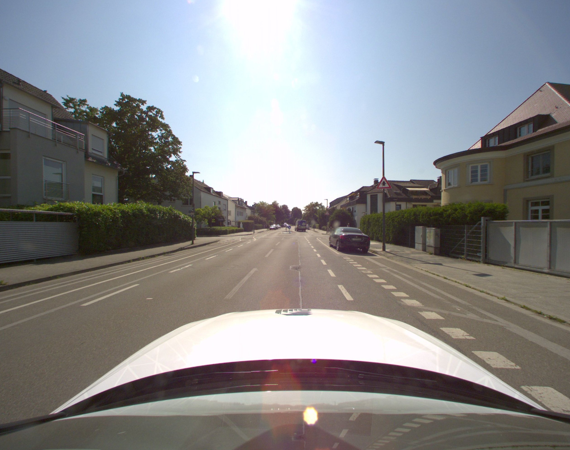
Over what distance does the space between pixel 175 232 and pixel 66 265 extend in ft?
34.5

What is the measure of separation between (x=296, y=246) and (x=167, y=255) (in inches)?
300

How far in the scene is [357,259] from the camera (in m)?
9.31

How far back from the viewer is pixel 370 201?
42.7 metres

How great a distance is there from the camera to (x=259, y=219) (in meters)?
77.0

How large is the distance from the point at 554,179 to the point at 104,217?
86.4ft

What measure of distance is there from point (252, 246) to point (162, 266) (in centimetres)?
763

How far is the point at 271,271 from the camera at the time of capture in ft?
23.4

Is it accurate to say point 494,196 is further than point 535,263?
Yes

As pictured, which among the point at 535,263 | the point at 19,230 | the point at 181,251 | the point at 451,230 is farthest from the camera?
the point at 181,251

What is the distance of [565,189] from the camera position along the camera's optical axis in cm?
1290

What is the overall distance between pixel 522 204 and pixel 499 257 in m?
11.3

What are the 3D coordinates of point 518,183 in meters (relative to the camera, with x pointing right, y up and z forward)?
(16.73, 2.91, 15.32)

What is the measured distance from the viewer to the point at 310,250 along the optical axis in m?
12.7

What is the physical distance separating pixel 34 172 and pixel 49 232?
508cm

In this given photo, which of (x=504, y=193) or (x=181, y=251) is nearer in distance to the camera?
(x=181, y=251)

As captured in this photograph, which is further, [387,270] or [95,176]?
[95,176]

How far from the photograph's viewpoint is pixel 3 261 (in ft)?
26.7

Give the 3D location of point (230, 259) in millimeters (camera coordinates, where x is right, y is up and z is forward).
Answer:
(-2312, -1486, 9513)

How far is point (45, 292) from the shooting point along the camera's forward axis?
5.29 m

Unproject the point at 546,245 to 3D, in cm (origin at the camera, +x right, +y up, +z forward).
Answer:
(817, -63, 667)

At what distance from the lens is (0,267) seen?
7751 millimetres

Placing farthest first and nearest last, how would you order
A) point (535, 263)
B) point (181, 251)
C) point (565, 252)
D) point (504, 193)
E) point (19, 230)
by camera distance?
point (504, 193), point (181, 251), point (19, 230), point (535, 263), point (565, 252)
